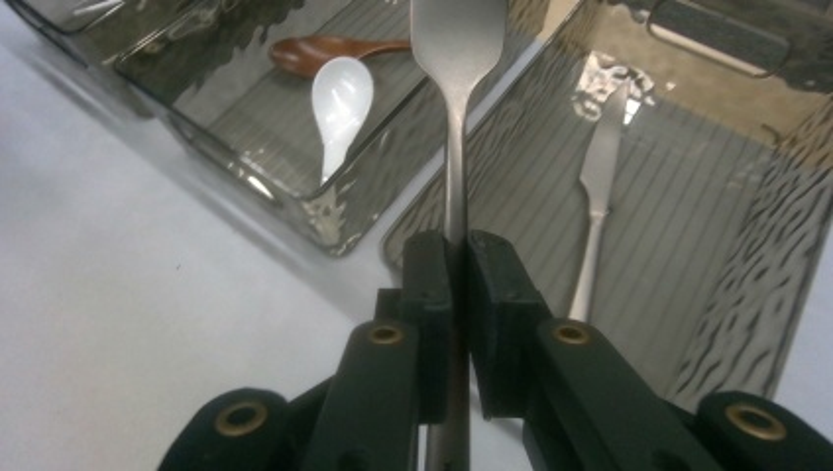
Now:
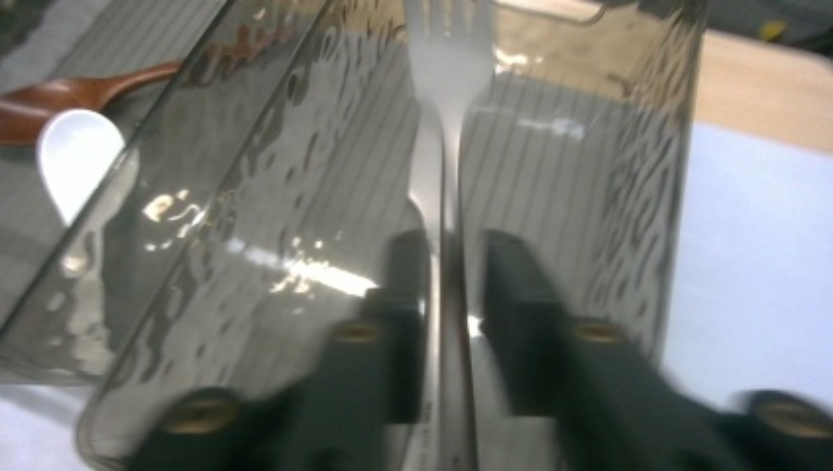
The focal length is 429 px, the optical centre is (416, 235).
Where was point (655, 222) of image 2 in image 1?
[802, 225]
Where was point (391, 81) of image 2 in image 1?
[575, 91]
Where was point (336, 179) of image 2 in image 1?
[520, 153]
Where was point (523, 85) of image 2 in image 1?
[685, 117]
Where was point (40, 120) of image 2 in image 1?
[316, 60]
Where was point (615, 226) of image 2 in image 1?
[752, 237]
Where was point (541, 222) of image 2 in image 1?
[681, 224]
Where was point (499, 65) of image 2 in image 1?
[666, 98]
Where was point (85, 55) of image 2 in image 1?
[343, 24]
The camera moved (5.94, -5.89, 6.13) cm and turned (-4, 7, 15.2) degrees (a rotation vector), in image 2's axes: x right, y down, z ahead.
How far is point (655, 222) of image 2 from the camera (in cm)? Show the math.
Match in image 1: (802, 225)
Lens distortion: small
With the camera's turn undone = (802, 225) rotated by (4, -7, -15.2) degrees = (702, 111)
Shift in y = 111 − 222 = -111 px
Pixels from centre = 111 − 235 = -124 px
Depth = (focal length × move down − pixels from centre × move ahead) / shift = (429 × (-5.89) − (-124) × 6.13) / (-111) = (-2526.81 − (-760.12)) / (-111) = -1766.69 / (-111) = 15.9 cm
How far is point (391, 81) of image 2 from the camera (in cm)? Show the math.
Match in image 1: (575, 91)
Lens distortion: small
With the camera's turn undone = (575, 91) rotated by (4, -7, -15.2) degrees = (476, 32)
Shift in x = 476 − 391 = 85 px
Pixels from centre = 476 − 416 = 60 px
Depth = (focal length × move right − pixels from centre × move ahead) / shift = (429 × 5.94 − 60 × 6.13) / 85 = (2548.26 − 367.8) / 85 = 2180.46 / 85 = 25.7 cm
